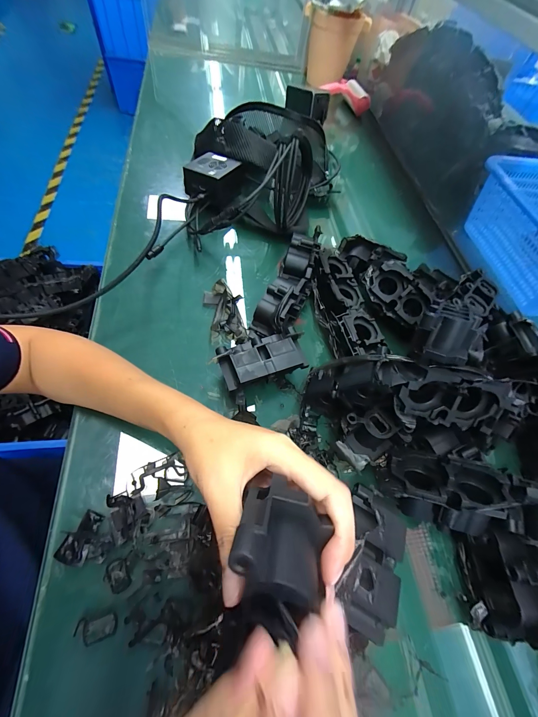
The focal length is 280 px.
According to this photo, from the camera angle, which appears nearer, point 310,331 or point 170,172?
point 310,331

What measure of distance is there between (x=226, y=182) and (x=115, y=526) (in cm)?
50.1

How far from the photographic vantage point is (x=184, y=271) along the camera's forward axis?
424 mm

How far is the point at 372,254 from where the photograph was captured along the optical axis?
17.08 inches

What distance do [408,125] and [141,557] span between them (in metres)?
0.98

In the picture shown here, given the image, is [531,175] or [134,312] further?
[531,175]

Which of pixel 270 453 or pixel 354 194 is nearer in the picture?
pixel 270 453

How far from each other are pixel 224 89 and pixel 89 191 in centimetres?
143.6

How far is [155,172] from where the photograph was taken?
0.53m

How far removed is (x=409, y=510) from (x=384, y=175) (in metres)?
0.87

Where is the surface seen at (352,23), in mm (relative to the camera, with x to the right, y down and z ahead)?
(209, -845, 711)

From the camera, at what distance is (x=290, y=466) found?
15.9 cm

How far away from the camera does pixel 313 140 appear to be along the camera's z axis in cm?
69.3

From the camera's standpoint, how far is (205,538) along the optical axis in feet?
0.85

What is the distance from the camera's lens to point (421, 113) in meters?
0.68

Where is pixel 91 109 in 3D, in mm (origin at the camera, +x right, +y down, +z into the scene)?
(-1194, -1667, 1828)

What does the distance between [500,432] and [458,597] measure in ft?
0.55

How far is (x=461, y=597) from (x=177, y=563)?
0.894 feet

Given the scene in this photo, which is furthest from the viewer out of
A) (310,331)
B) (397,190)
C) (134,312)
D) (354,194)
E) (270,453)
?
(354,194)

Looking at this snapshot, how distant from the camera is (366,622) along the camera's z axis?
0.21 m

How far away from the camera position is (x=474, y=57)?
57.4 centimetres

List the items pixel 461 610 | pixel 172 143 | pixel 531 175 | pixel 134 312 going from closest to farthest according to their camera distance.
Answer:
pixel 461 610
pixel 134 312
pixel 531 175
pixel 172 143

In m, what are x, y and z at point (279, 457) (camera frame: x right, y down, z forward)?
(0.006, 0.057, 0.162)
